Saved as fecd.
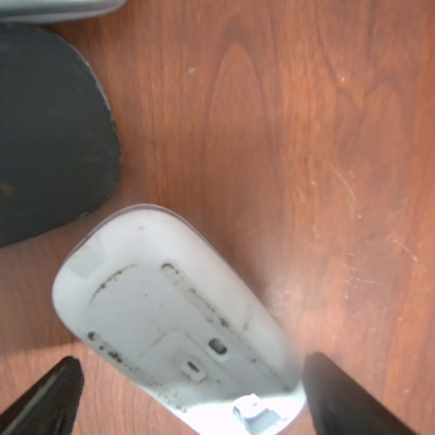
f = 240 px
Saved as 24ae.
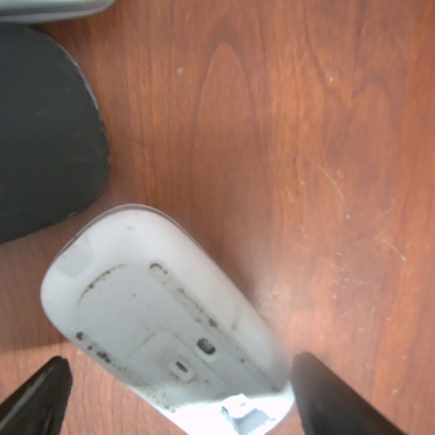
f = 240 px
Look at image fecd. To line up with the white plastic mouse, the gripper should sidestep left.
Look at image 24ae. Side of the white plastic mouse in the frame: left.
